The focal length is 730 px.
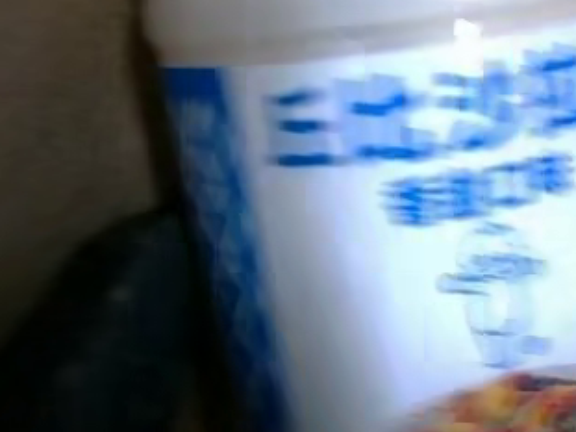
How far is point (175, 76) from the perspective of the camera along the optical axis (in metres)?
0.082

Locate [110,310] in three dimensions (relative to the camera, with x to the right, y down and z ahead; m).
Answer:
(-0.017, 0.009, 0.073)

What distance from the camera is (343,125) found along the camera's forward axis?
2.80 inches

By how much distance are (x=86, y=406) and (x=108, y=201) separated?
3.6 centimetres

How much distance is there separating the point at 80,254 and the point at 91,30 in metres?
0.030

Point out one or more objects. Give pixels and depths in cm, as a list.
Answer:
- white bottle [395,156]: 7.1 cm

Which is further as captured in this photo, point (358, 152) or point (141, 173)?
point (141, 173)

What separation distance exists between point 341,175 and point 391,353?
0.018m

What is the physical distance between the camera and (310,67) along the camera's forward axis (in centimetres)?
7.0

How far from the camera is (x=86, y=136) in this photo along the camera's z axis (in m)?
0.095

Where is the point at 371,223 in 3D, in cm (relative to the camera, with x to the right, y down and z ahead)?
(0.8, 0.1, 7.2)

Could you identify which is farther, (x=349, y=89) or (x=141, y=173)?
(x=141, y=173)

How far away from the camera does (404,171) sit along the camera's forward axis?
71 millimetres

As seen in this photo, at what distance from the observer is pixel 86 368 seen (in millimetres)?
68

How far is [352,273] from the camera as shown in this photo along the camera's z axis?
7.2 cm

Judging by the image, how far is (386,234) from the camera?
7.1cm
